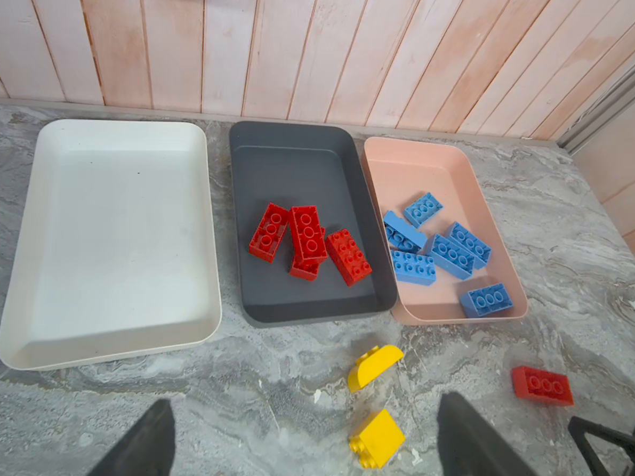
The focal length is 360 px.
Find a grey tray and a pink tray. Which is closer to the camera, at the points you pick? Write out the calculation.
Grey tray: pixel (293, 163), depth ≈ 53.7 cm
Pink tray: pixel (407, 168), depth ≈ 59.5 cm
Compare the depths: 53.7 < 59.5
Closer to the camera: grey tray
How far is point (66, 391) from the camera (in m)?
0.330
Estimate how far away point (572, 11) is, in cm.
55.5
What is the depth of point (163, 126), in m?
0.467
